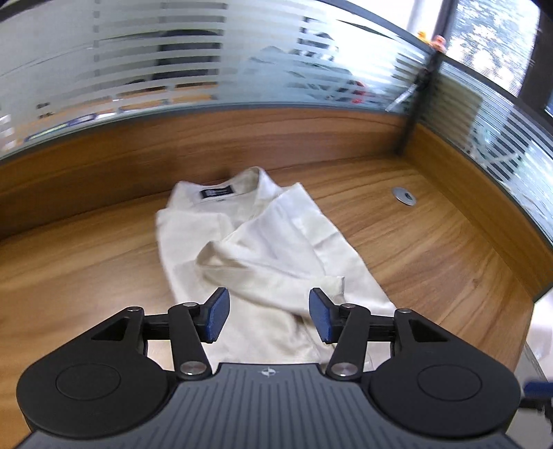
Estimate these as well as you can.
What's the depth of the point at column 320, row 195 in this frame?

Approximately 18 in

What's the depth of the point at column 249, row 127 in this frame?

Approximately 16 in

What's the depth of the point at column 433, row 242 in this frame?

Approximately 16 in

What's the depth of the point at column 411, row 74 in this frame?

Approximately 19 in

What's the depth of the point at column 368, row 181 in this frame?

Approximately 20 in

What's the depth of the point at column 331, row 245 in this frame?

Approximately 14 in

